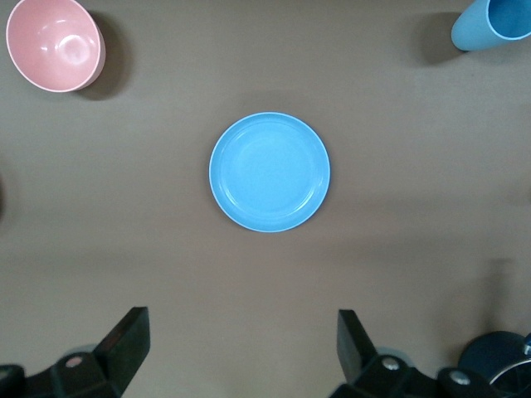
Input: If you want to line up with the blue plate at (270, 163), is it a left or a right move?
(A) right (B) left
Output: (A) right
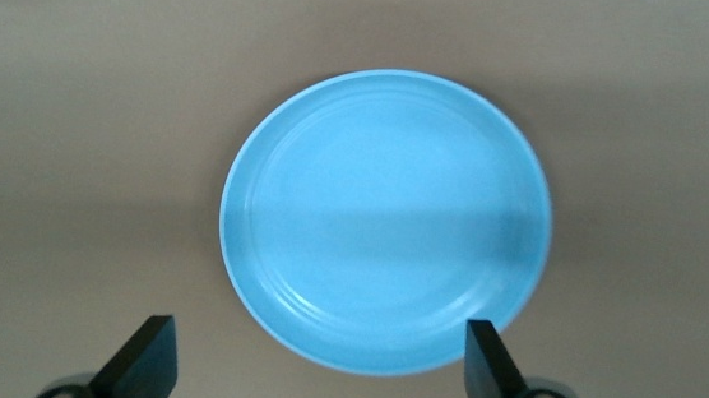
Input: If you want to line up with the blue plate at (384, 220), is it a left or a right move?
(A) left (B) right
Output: (B) right
